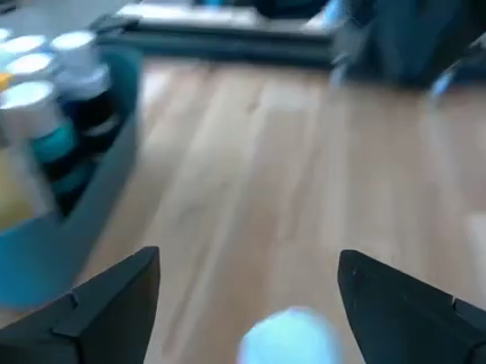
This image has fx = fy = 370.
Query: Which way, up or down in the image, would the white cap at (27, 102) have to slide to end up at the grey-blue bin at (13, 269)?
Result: Down.
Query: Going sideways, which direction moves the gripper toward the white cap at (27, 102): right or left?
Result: Left.
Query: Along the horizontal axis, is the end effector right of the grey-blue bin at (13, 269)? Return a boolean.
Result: True
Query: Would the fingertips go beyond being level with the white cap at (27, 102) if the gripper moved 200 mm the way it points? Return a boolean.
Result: True
